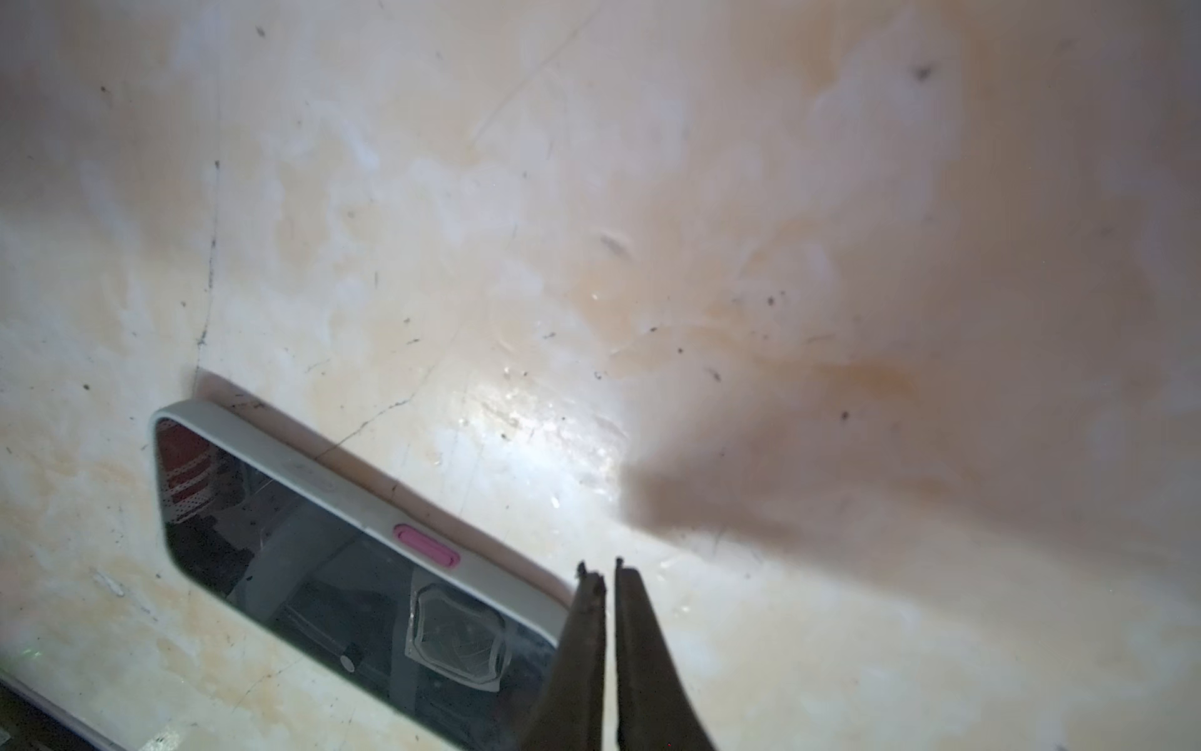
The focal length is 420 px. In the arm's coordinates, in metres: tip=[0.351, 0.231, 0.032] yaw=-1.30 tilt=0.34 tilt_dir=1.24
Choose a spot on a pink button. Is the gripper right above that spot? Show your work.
Pink button: at (426, 544)
Going straight down, the gripper lands at: (623, 549)
Offset right in the picture: about -0.058 m
Offset up in the picture: about -0.008 m
Picture right, in the arm's axes = (cos(yaw), sin(yaw)) = (cos(-1.30), sin(-1.30)) = (0.267, -0.964)
Picture up, in the arm's axes = (-sin(yaw), cos(yaw)) = (0.964, 0.267)
Move = offset right * picture right + offset up * picture up = -0.058 * (0.267, -0.964) + (-0.008) * (0.964, 0.267) = (-0.023, 0.054) m
New position = tip + move = (0.351, 0.231) + (-0.023, 0.054) = (0.328, 0.285) m
Length of the move = sqrt((-0.023)^2 + 0.054^2) = 0.059 m
Lined up (within 0.02 m)? 0.059 >= 0.02, so no
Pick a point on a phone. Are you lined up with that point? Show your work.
Phone: at (311, 584)
Going straight down, the gripper lands at: (623, 549)
Offset right in the picture: about -0.108 m
Offset up in the picture: about -0.032 m
Picture right, in the arm's axes = (cos(yaw), sin(yaw)) = (cos(-1.30), sin(-1.30)) = (0.267, -0.964)
Picture up, in the arm's axes = (-sin(yaw), cos(yaw)) = (0.964, 0.267)
Move = offset right * picture right + offset up * picture up = -0.108 * (0.267, -0.964) + (-0.032) * (0.964, 0.267) = (-0.060, 0.096) m
New position = tip + move = (0.351, 0.231) + (-0.060, 0.096) = (0.291, 0.327) m
Length of the move = sqrt((-0.060)^2 + 0.096^2) = 0.113 m
Lined up (within 0.02 m)? 0.113 >= 0.02, so no
